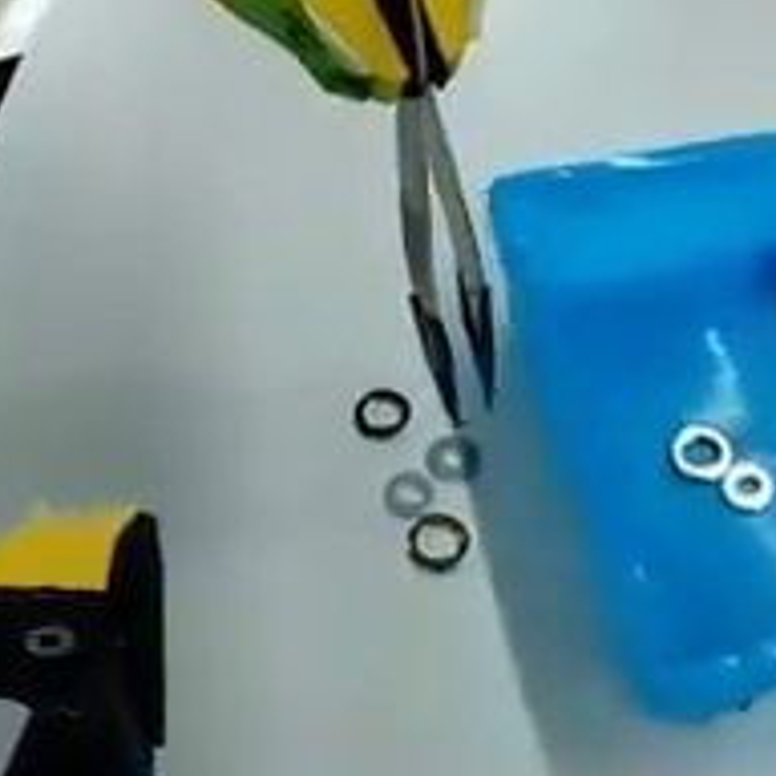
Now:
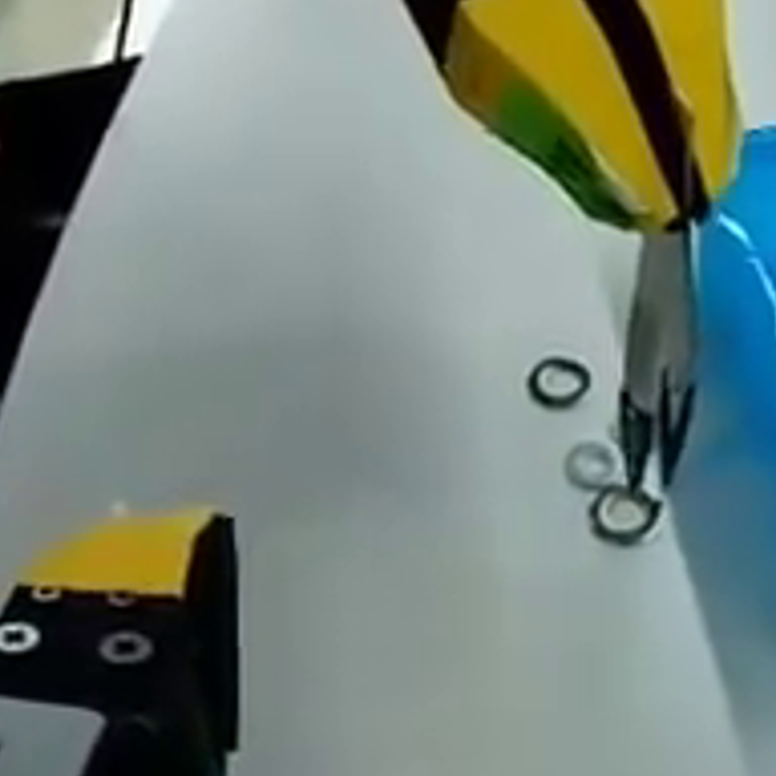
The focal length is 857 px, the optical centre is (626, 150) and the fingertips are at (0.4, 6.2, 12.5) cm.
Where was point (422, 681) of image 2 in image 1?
[263, 700]
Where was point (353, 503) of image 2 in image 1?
[203, 534]
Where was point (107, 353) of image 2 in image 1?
out of view
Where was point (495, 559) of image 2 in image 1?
[324, 587]
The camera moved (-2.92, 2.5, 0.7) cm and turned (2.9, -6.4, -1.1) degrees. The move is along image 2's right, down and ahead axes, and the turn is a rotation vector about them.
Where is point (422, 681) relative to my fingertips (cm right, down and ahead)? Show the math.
Same point in image 1: (263, 700)
Lens distortion: too large to triangulate
Depth by eye ≈ 16.7 cm
Right of the camera ≈ -4.7 cm
Down from the camera ≈ 12.3 cm
From the fingertips = (right, down, depth) - fingertips = (-4.7, 12.3, 16.7) - (0.4, 6.2, 12.5) = (-5.1, 6.1, 4.2) cm
Between the fingers? no
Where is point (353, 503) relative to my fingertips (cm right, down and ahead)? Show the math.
Same point in image 1: (203, 534)
Lens distortion: too large to triangulate
Depth by eye ≈ 20.8 cm
Right of the camera ≈ -7.3 cm
Down from the camera ≈ 9.5 cm
From the fingertips = (right, down, depth) - fingertips = (-7.3, 9.5, 20.8) - (0.4, 6.2, 12.5) = (-7.7, 3.3, 8.3) cm
Between the fingers? no
